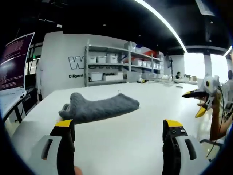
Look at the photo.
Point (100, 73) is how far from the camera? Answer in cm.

248.0 cm

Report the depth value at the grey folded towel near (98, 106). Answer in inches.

12.9 in

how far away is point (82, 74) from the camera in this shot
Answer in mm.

2503 mm

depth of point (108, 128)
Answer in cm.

22.5 cm

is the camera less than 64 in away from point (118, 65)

no

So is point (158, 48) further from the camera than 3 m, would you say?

yes

